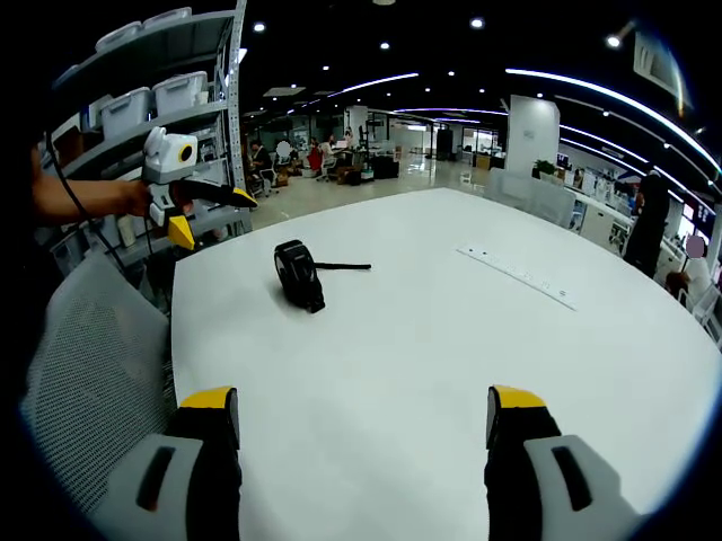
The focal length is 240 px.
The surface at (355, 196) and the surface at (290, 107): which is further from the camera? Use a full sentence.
In this photo, of the surface at (355, 196) and the surface at (290, 107), the more distant one is the surface at (290, 107).
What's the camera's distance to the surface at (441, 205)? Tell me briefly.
The depth of the surface at (441, 205) is 0.82 metres.
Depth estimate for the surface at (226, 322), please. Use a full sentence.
In this image, the depth of the surface at (226, 322) is roughly 0.32 metres.
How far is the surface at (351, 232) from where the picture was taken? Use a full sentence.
From where the picture was taken, the surface at (351, 232) is about 0.60 metres away.
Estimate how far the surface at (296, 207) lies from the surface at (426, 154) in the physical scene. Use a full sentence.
The distance from the surface at (426, 154) to the surface at (296, 207) is 3.63 metres.
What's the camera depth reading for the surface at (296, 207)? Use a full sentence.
As far as I can tell, the surface at (296, 207) is 3.31 metres from the camera.
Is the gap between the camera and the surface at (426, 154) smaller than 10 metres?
yes
